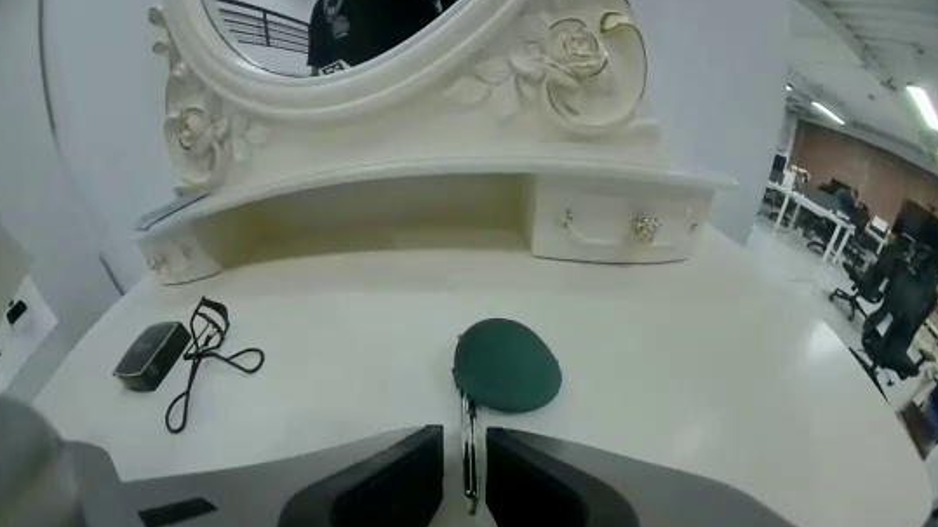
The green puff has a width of 5.3 cm.
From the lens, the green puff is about 12.5 cm away.
